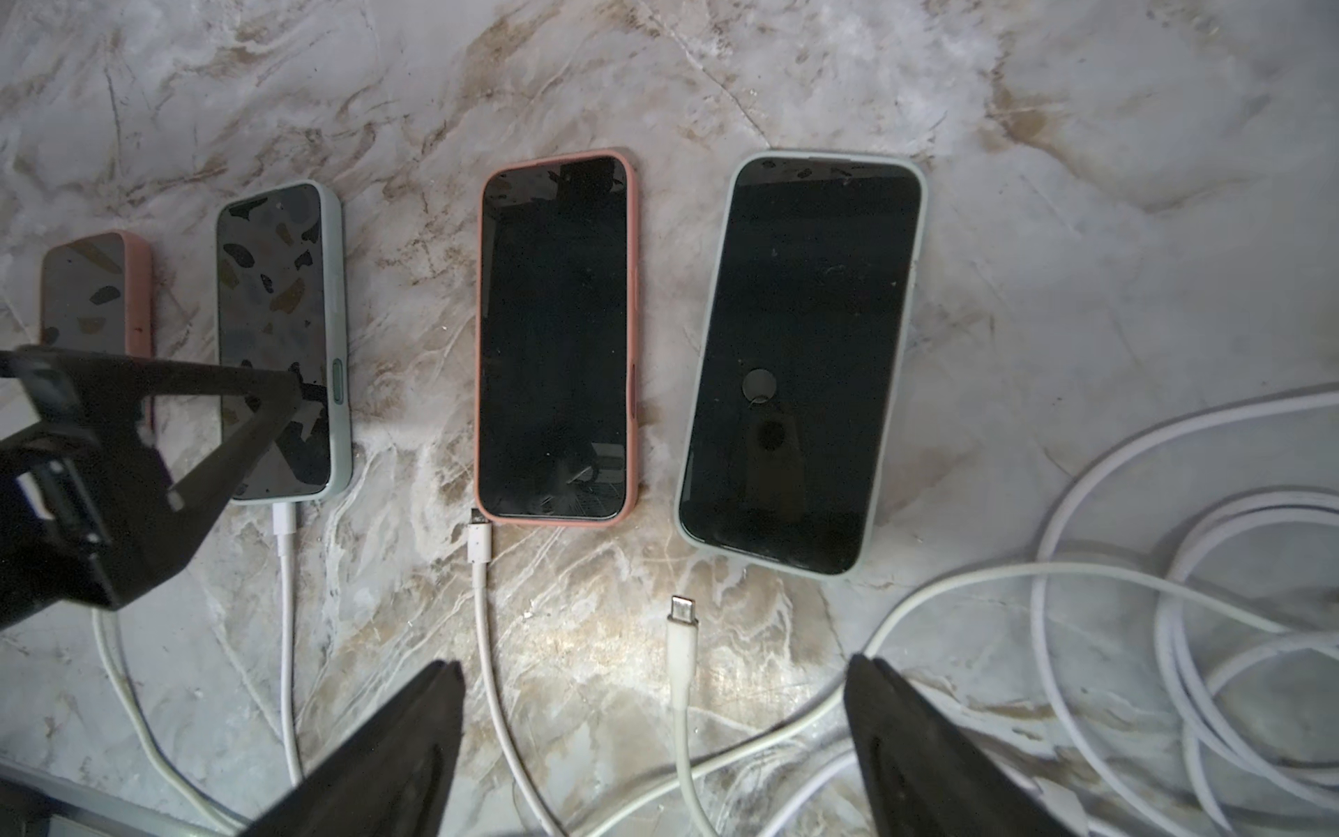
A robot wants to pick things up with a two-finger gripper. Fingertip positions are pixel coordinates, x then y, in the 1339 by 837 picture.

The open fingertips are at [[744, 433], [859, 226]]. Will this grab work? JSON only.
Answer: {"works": false, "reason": "too_narrow"}

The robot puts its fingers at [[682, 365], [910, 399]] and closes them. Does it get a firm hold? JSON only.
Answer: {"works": true}

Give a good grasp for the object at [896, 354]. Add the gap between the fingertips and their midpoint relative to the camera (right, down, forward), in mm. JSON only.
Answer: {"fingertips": [[685, 345], [917, 382]], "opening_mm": 90, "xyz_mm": [54, -20, 187]}

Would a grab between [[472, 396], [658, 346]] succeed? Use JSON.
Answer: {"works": true}

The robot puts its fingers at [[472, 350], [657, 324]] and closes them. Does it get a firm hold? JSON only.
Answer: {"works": true}

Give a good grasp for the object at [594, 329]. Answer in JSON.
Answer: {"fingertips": [[471, 346], [658, 336]]}

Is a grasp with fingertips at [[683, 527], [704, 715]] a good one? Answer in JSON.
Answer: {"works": true}

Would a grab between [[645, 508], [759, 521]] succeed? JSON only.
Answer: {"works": false, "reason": "misses"}

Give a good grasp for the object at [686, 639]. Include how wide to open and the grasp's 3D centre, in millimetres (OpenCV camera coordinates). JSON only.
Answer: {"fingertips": [[652, 617], [736, 622]], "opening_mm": 32, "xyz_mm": [13, 73, 179]}

